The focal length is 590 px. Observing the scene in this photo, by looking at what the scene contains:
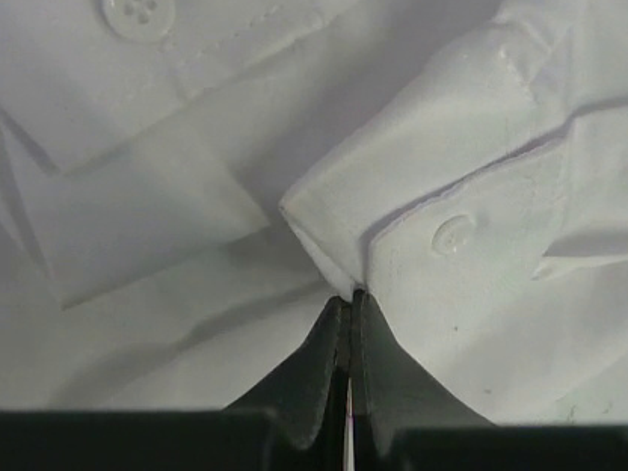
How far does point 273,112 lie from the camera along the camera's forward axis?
137 millimetres

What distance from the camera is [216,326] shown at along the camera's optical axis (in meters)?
0.16

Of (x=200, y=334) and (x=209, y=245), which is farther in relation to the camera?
(x=200, y=334)

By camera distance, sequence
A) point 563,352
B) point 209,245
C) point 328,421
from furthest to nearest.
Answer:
point 563,352
point 209,245
point 328,421

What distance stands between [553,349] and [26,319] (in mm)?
159

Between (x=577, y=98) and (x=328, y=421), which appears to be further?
(x=577, y=98)

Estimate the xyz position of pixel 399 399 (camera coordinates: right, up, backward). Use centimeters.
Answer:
(1.2, -2.3, -8.1)

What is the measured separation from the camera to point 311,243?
14.6 cm

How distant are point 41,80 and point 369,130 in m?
0.07

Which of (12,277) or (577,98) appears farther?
(577,98)

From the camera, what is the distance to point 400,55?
0.14m

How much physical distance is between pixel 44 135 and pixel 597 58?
5.56 inches

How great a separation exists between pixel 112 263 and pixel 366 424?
66mm

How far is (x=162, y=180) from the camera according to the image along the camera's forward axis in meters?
0.12

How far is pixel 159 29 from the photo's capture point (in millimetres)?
102

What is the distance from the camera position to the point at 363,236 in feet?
0.49

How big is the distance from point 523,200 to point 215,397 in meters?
0.10

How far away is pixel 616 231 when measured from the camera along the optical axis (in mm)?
187

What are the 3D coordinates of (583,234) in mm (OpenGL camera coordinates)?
(86, 0, -182)

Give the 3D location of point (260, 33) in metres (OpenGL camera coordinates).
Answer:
(-0.010, 0.036, -0.107)

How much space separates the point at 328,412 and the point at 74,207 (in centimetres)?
6.2

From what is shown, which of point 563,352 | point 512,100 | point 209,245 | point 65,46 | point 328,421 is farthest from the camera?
point 563,352

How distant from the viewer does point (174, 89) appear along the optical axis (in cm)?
10.6
